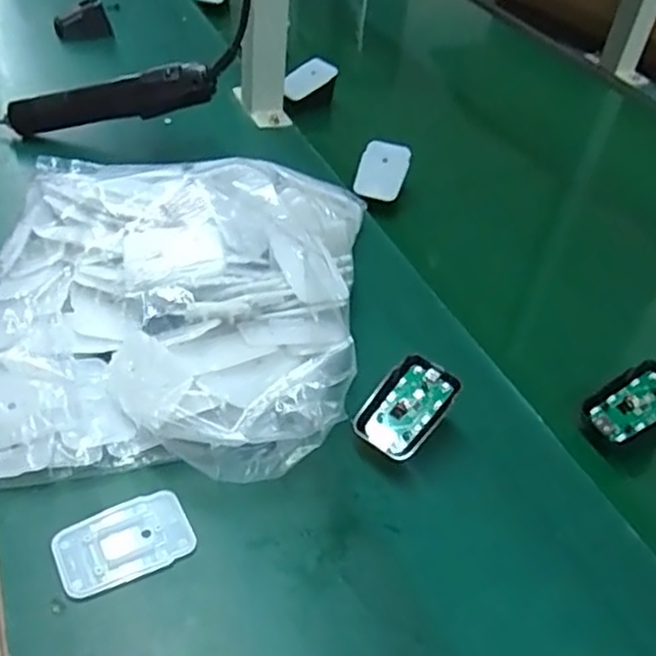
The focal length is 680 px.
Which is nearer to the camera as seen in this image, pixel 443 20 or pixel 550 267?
pixel 550 267

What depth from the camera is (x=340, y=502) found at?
410 millimetres

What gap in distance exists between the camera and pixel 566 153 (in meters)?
1.070

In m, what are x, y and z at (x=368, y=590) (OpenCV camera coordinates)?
(0.022, 0.143, 0.369)

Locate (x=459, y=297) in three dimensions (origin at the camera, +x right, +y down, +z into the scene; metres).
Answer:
(0.239, -0.056, 1.227)

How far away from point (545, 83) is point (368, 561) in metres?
0.890

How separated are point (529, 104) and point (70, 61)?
0.677 m

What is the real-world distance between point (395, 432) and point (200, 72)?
1.302 feet

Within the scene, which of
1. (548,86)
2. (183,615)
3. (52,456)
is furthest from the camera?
(548,86)

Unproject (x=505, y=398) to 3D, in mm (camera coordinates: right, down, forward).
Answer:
(127, 50, 486)

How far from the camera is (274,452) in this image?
15.71 inches

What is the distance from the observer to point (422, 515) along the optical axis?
0.409 meters

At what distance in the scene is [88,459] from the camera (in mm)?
399

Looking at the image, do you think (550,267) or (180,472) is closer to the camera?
(180,472)

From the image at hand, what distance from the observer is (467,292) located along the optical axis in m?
1.219

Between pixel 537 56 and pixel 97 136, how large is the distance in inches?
27.17

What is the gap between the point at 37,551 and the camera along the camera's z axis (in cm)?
36.4

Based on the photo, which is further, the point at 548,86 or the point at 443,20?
the point at 443,20

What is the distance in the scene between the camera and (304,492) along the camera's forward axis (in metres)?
0.411

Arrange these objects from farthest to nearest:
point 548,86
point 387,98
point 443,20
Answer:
1. point 387,98
2. point 443,20
3. point 548,86

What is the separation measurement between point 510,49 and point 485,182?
21.2 cm

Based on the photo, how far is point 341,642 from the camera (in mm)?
346

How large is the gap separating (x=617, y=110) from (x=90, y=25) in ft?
2.447
